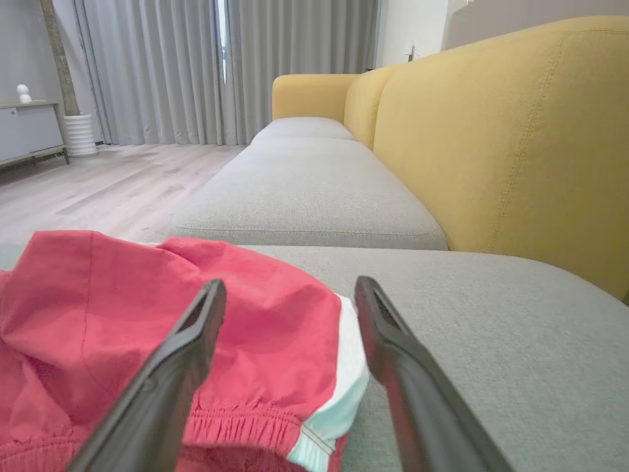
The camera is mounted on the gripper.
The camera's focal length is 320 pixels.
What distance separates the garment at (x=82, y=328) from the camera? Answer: Looks like 6.7 inches.
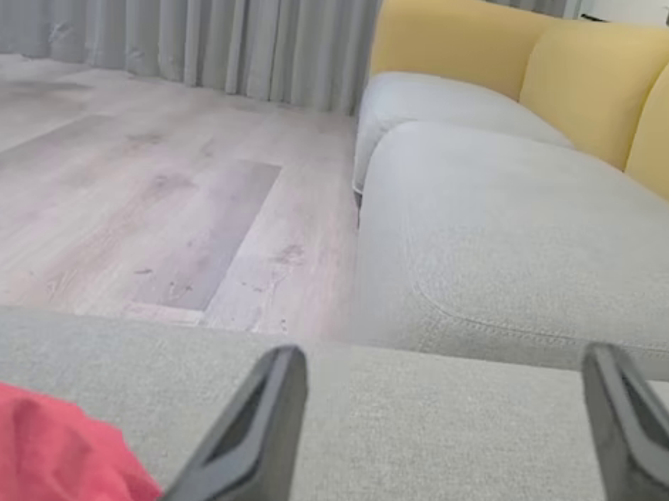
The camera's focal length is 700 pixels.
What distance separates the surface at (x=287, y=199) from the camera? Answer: Looks like 82.0 inches.
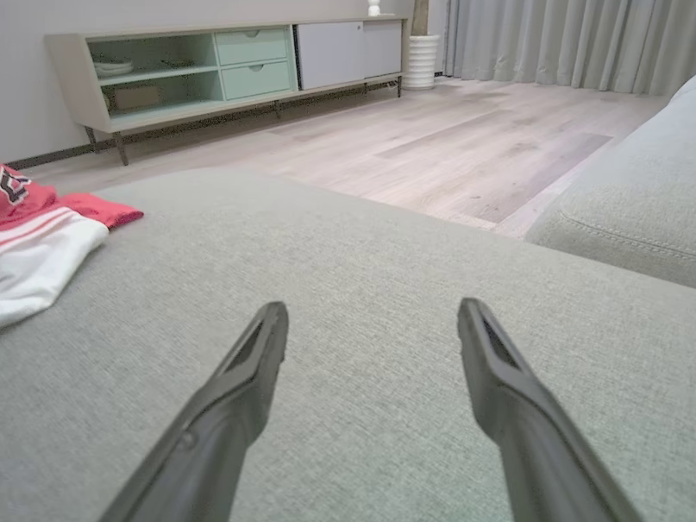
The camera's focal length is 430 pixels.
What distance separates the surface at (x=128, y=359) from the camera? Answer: Looks like 8.8 inches.
